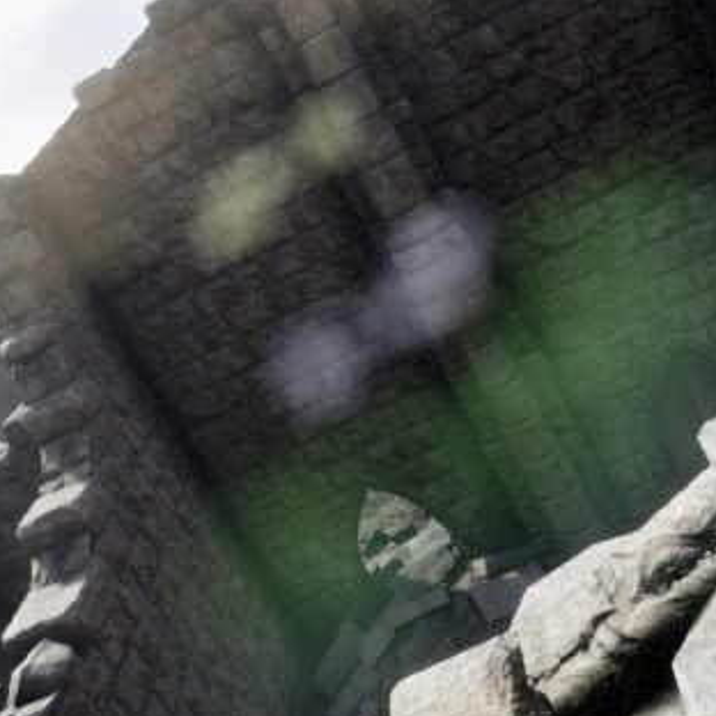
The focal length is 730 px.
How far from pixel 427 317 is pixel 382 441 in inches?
94.9

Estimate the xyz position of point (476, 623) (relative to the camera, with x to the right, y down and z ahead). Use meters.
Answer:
(1.61, 3.55, 11.09)

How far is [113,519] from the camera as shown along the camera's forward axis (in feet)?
28.6

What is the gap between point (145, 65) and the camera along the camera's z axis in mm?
9449

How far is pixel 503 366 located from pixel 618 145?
3.41 m

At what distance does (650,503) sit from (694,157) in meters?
5.20

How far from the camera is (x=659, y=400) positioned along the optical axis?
11.5 m

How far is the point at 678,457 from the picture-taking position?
11.8m

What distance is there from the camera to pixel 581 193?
10.1 m

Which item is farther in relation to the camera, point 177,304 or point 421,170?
point 177,304

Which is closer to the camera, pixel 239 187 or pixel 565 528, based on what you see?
pixel 239 187

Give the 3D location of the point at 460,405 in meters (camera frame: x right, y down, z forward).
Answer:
(1.49, 0.61, 11.26)

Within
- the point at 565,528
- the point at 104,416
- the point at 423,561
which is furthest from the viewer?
the point at 423,561

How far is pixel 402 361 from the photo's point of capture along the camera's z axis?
36.1ft

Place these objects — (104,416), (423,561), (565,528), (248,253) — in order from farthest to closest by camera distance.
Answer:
(423,561)
(565,528)
(248,253)
(104,416)

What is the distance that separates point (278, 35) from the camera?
29.7 feet

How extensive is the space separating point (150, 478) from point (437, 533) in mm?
5223

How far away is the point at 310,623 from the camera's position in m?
12.5

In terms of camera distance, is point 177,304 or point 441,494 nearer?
point 177,304

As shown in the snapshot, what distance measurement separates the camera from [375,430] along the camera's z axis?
11385 millimetres

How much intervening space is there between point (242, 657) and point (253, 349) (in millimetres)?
4031

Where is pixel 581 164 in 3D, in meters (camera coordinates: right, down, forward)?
(3.08, -2.72, 9.99)

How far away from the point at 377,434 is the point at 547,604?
8.98 meters
